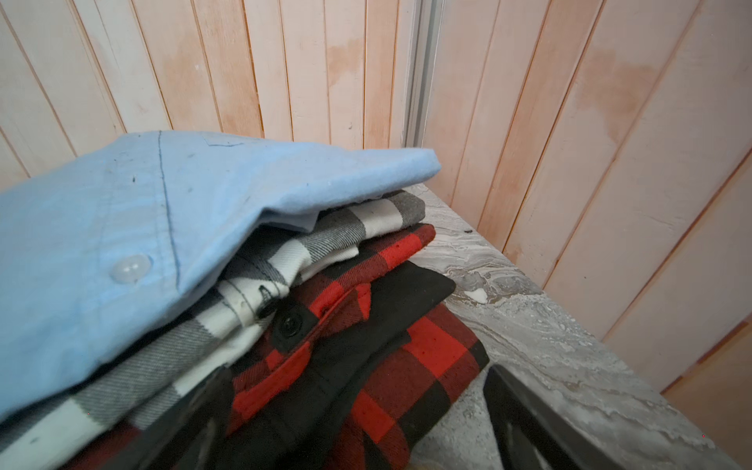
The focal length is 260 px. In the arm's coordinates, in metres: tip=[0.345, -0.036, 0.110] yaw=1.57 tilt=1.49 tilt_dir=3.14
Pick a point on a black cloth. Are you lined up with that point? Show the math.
Black cloth: at (278, 436)
Spot straight below the gripper: (363, 455)
Offset right in the image ≈ -0.037 m
Offset up in the image ≈ 0.000 m
Image right, in the arm's axes = (cos(yaw), sin(yaw)) = (cos(1.57), sin(1.57)) = (0.001, 1.000)
Image up, in the arm's axes = (-sin(yaw), cos(yaw)) = (-1.000, 0.001)
Move = offset right · image right + offset up · image up = -0.037 · (0.001, 1.000) + 0.000 · (-1.000, 0.001) = (0.000, -0.037) m
Goal = tip + move = (0.345, -0.036) + (0.000, -0.037) = (0.345, -0.073) m
Distance to move = √(0.000² + (-0.037)²) = 0.037 m
Lined up (within 0.02 m)? 0.037 ≥ 0.02, so no
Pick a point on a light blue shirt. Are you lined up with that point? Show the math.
Light blue shirt: at (165, 199)
Spot straight below the gripper: (363, 455)
Offset right in the image ≈ -0.104 m
Offset up in the image ≈ 0.071 m
Image right, in the arm's axes = (cos(yaw), sin(yaw)) = (cos(1.57), sin(1.57)) = (0.001, 1.000)
Image up, in the arm's axes = (-sin(yaw), cos(yaw)) = (-1.000, 0.001)
Move = offset right · image right + offset up · image up = -0.104 · (0.001, 1.000) + 0.071 · (-1.000, 0.001) = (-0.071, -0.104) m
Goal = tip + move = (0.345, -0.036) + (-0.071, -0.104) = (0.274, -0.140) m
Distance to move = √((-0.071)² + (-0.104)²) = 0.126 m
Lined up (within 0.02 m)? 0.126 ≥ 0.02, so no
